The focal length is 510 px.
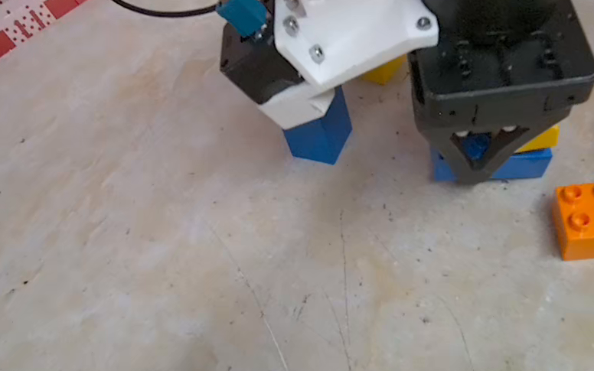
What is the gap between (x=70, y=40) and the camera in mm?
515

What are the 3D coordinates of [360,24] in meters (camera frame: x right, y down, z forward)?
(0.028, -0.062, 0.215)

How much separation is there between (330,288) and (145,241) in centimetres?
12.8

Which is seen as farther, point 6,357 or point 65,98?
point 65,98

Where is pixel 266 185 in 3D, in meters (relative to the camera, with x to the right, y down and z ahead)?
(-0.017, 0.000, 0.338)

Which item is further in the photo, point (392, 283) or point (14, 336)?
point (14, 336)

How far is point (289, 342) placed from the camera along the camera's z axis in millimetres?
267

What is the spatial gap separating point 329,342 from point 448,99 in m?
0.132

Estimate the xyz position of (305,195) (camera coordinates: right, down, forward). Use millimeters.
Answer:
(7, 6, 323)

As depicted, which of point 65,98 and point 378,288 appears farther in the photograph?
point 65,98

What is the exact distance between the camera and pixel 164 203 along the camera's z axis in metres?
0.353

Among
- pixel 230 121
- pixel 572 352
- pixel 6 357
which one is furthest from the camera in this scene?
pixel 230 121

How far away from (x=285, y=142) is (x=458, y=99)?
0.178m

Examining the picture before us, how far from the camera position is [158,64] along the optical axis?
1.489 feet

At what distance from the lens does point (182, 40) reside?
46.8 centimetres

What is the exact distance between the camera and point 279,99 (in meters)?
0.237

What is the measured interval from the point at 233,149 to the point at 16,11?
34.3cm

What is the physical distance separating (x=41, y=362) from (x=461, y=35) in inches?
10.79

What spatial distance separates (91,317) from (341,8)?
0.713ft

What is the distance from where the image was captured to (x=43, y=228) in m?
0.370

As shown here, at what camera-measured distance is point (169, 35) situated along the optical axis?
0.478 meters

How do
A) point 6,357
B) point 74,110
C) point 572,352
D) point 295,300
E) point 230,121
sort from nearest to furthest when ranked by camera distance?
point 572,352 < point 295,300 < point 6,357 < point 230,121 < point 74,110

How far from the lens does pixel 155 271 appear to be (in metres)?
0.320
